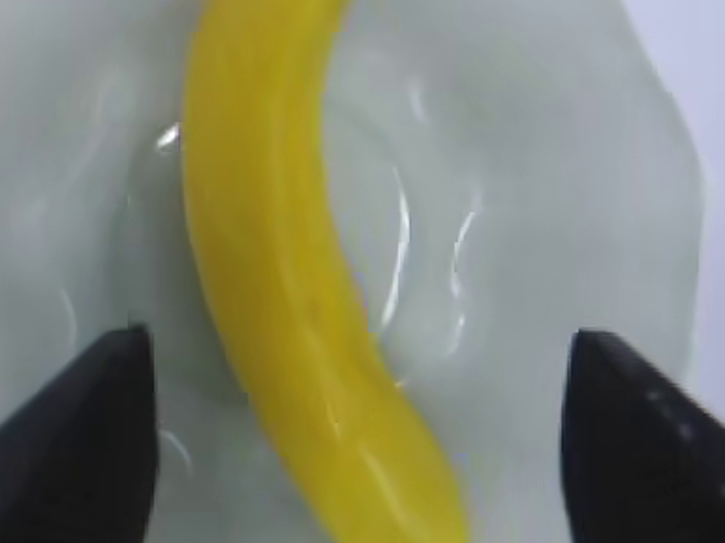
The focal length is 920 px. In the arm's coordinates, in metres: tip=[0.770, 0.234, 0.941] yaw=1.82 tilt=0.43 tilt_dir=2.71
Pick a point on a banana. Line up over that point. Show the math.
Banana: at (301, 239)
Going straight down, the gripper lands at: (217, 267)
Gap right in the picture ≈ 0.021 m
Gap up in the picture ≈ 0.007 m
Picture right, in the arm's axes = (cos(yaw), sin(yaw)) = (cos(1.82), sin(1.82)) = (-0.247, 0.969)
Picture up, in the arm's axes = (-sin(yaw), cos(yaw)) = (-0.969, -0.247)
Move = gap right · picture right + gap up · picture up = 0.021 · (-0.247, 0.969) + 0.007 · (-0.969, -0.247) = (-0.012, 0.019) m
Goal = tip + move = (0.770, 0.234) + (-0.012, 0.019) = (0.758, 0.253) m
Distance to move = √((-0.012)² + 0.019²) = 0.022 m
Lined up already (within 0.02 m)? 0.022 ≥ 0.02, so no
